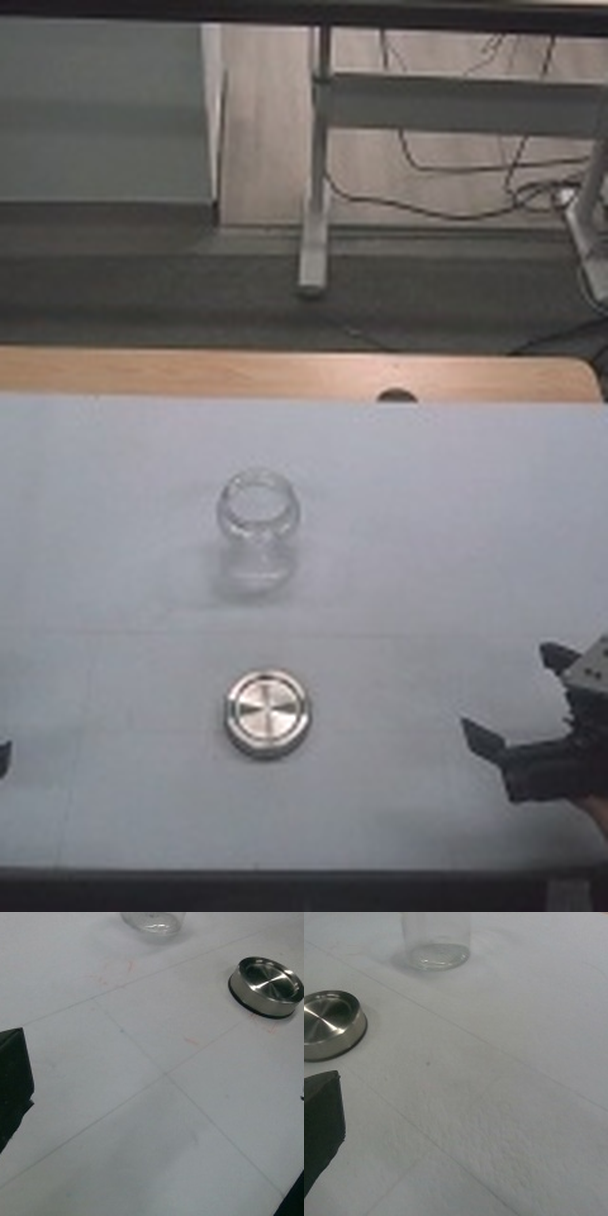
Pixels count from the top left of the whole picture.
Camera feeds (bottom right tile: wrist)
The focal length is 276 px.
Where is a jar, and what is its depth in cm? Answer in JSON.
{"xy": [436, 937], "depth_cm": 28.5}
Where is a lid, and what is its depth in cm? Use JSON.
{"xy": [321, 1025], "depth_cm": 22.9}
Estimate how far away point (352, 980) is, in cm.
30.0
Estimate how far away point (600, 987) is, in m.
0.272
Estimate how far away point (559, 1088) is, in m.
0.200
